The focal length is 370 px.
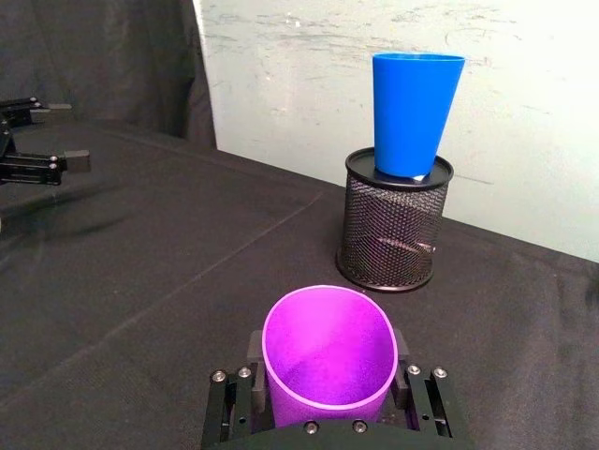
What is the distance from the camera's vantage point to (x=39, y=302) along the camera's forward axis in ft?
0.955

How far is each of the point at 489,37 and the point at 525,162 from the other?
7.91 inches

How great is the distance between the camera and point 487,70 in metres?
0.571

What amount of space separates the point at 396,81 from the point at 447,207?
1.690 ft

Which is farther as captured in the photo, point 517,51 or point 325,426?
point 517,51

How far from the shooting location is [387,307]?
293 mm

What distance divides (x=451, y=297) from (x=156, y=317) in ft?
0.775

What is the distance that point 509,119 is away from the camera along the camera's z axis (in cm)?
57.9

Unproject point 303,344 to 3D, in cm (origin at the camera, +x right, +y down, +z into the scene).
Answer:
(0.2, 5.5, 17.2)

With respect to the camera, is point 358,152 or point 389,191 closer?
point 389,191

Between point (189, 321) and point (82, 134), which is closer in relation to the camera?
point (189, 321)

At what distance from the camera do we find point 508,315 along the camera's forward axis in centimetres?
28.7

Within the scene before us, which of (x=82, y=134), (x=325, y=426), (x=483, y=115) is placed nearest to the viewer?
(x=325, y=426)

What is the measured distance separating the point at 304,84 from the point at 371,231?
1.954ft

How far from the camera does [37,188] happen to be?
0.481 meters

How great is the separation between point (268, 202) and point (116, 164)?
271 mm

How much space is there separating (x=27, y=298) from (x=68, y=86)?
2.005 feet

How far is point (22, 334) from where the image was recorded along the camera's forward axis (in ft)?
0.862

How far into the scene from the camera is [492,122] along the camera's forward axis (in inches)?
23.44

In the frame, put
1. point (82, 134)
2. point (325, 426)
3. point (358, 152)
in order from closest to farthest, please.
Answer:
1. point (325, 426)
2. point (358, 152)
3. point (82, 134)

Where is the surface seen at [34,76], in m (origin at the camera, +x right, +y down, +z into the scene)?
(-0.504, -0.284, 0.695)

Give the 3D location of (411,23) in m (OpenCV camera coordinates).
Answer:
(0.189, -0.339, 0.614)

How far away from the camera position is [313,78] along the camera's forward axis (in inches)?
30.61
